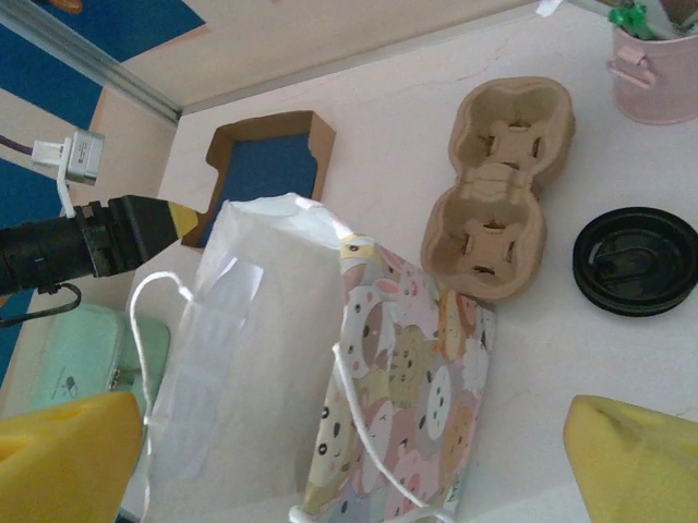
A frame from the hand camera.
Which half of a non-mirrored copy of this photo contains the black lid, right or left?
right
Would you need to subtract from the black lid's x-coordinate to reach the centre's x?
yes
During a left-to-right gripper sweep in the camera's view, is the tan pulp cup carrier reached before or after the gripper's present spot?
after
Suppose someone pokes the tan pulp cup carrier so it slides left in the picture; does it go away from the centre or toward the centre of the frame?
toward the centre
